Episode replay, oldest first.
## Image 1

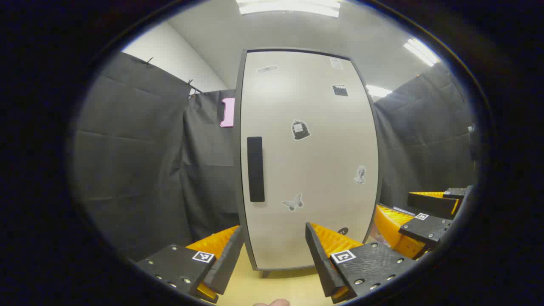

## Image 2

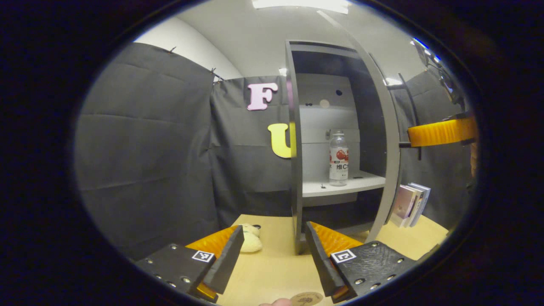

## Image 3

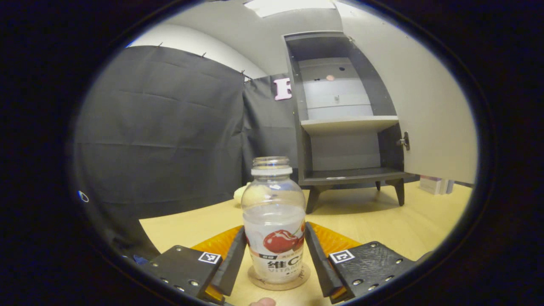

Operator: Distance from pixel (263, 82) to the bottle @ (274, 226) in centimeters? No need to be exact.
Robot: About 163 centimetres apart.
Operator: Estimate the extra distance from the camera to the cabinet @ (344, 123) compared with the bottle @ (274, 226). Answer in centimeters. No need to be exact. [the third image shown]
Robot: I'd say 28 centimetres.
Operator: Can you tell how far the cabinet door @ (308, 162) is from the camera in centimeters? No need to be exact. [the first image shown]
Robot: About 30 centimetres from the camera.
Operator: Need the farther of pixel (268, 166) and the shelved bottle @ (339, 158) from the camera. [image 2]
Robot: I'd go with pixel (268, 166).
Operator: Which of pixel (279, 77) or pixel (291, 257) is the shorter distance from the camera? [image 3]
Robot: Closer: pixel (291, 257)
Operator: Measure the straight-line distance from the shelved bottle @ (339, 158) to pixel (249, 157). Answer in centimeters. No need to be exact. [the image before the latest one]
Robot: Somewhere around 72 centimetres.
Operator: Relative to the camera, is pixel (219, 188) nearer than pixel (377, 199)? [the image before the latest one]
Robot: nope
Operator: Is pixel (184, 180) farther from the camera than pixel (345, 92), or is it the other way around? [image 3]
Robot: Pixel (184, 180).
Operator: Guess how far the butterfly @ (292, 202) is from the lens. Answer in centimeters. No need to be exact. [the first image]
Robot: Estimated at 30 centimetres.
